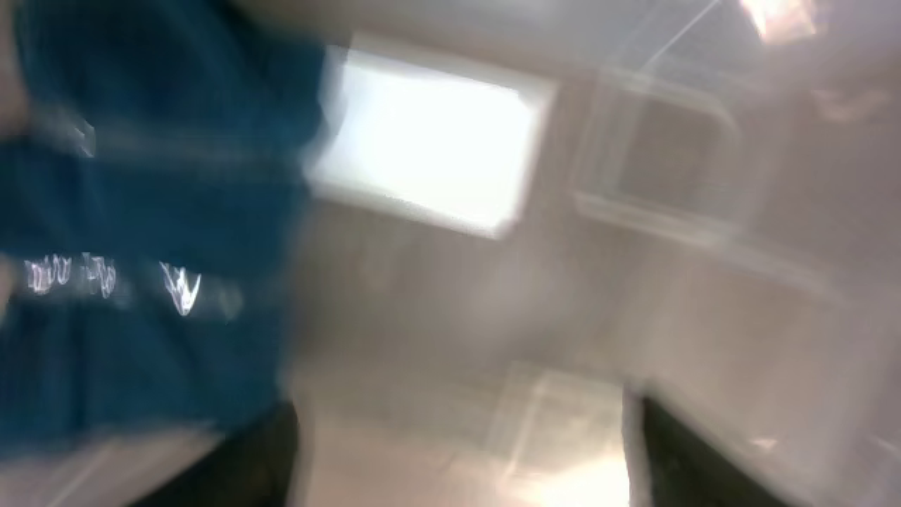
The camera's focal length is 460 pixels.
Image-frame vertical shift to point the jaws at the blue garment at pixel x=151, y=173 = up
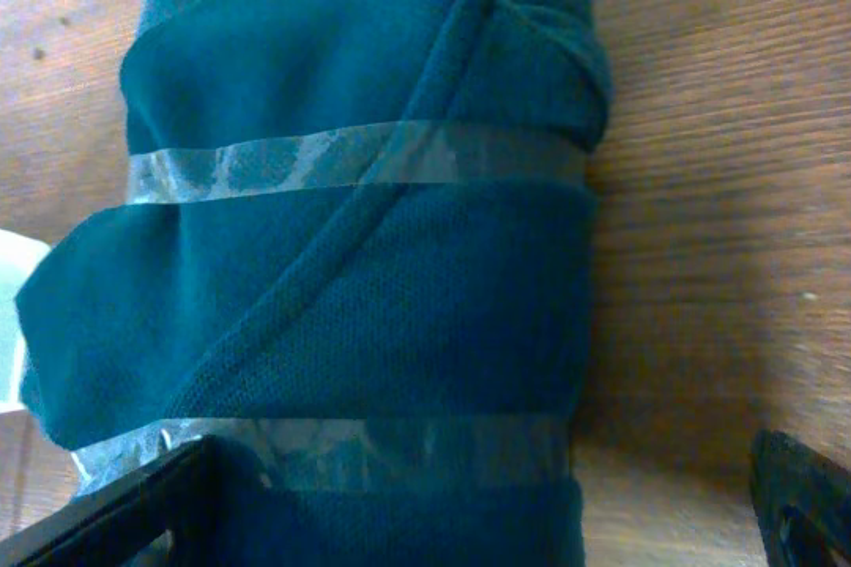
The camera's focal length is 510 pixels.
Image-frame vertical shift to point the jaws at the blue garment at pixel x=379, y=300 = up
